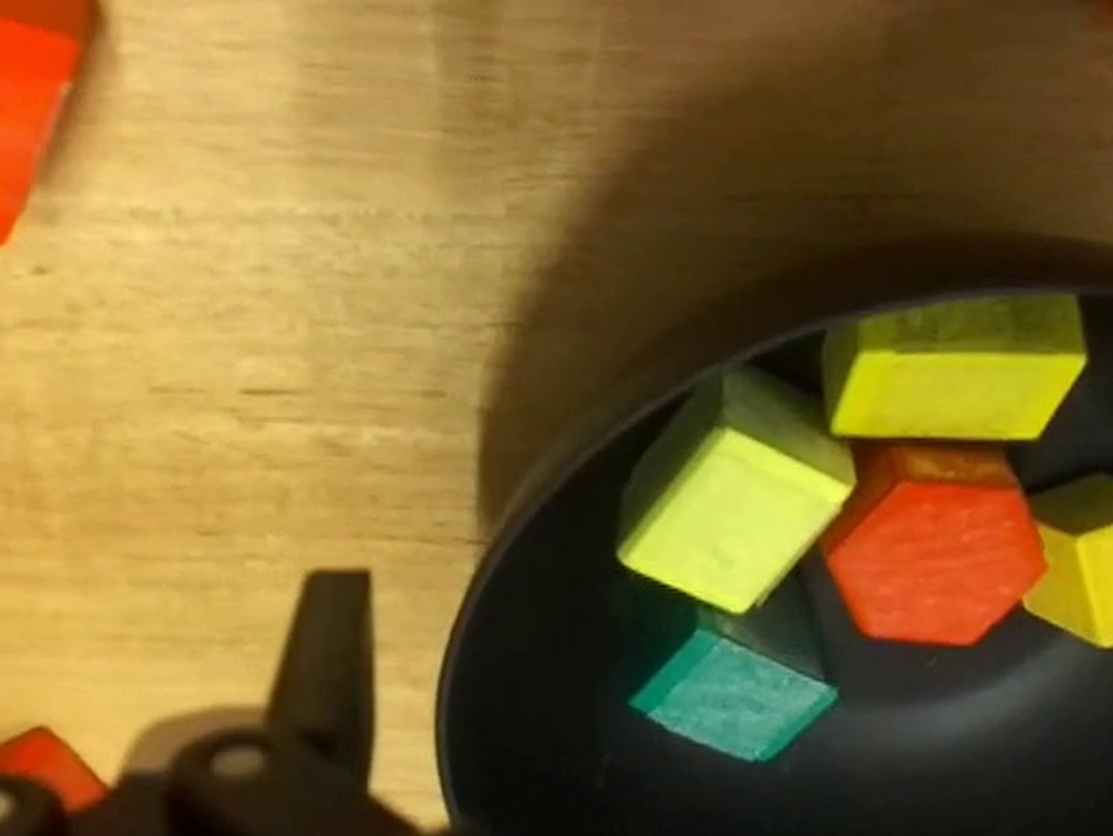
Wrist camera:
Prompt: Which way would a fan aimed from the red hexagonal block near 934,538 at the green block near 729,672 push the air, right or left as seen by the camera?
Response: left

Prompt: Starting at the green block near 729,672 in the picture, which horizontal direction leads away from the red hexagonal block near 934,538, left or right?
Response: left

